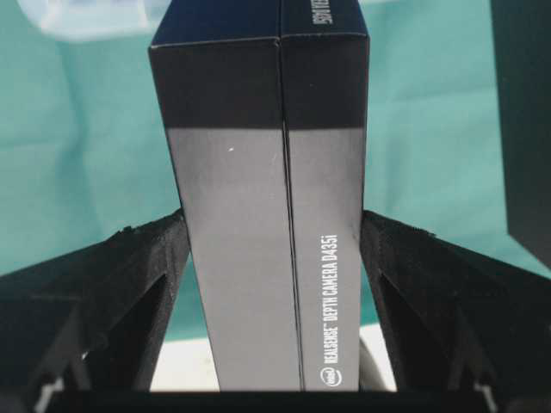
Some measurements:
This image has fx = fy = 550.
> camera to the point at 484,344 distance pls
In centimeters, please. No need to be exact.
~9 centimeters
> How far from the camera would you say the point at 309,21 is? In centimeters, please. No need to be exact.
~13 centimeters
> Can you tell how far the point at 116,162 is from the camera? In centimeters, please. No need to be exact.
~47 centimeters
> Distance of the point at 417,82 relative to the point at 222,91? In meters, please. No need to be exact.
~0.37 meters
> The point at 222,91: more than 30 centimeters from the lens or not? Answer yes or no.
no
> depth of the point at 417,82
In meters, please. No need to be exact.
~0.47 meters
